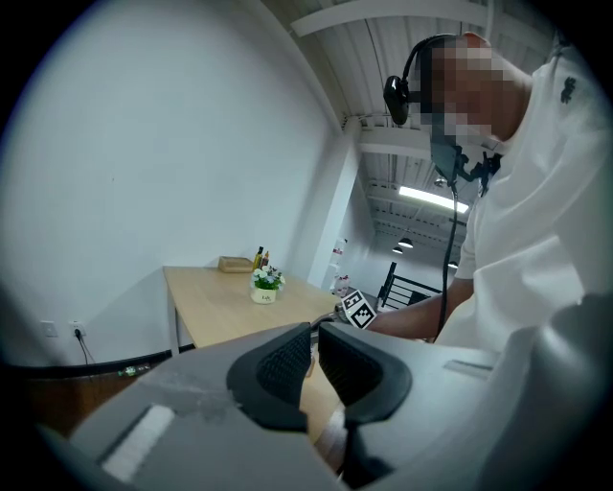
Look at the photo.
camera to the spot at column 378, row 204 distance pls
Answer in cm. A rough figure will do. -> 370
Of the spot at column 365, row 150 and the spot at column 406, row 183, which sits deeper in the scene? -> spot at column 406, row 183
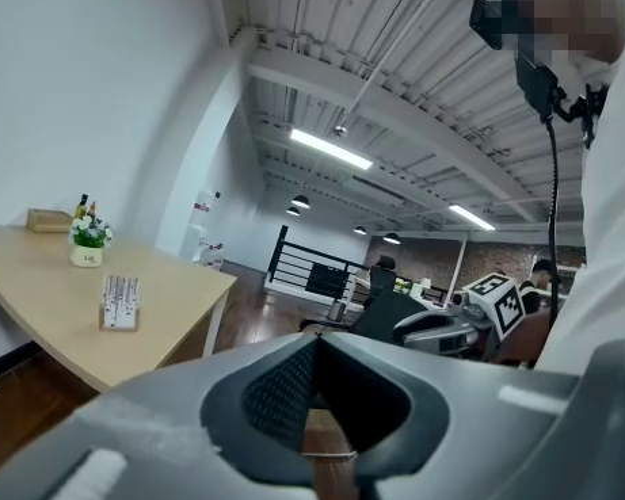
camera to the spot at column 438, row 275 distance pls
Answer in cm. A rough figure will do. -> 430
Of the spot at column 198, row 165 and the spot at column 140, row 304, which sits deeper in the scene? -> spot at column 198, row 165
